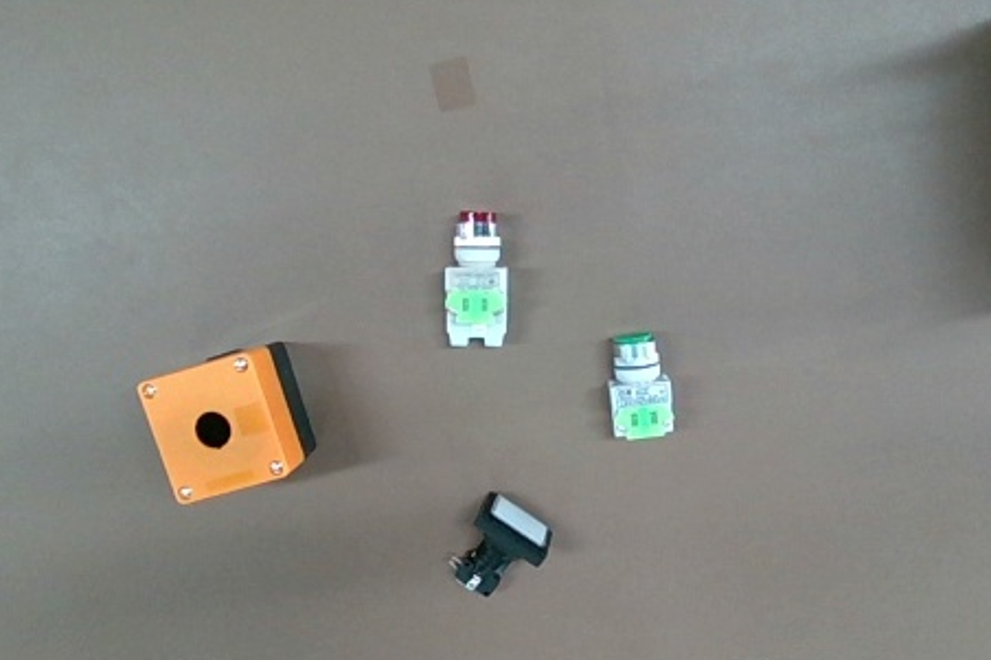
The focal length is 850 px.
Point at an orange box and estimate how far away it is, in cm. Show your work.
Pixel: (229, 419)
Endpoints: (159, 446), (301, 401)
Span in pixels = sqrt((301 - 159)**2 + (446 - 401)**2) = 149 px
Real span ~ 8.6 cm
Depth = focal length * real span / span in pixels = 850 * 8.6 / 149 = 49.1 cm
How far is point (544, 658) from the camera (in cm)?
57.9
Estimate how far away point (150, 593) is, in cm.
57.7
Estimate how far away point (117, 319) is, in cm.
54.8
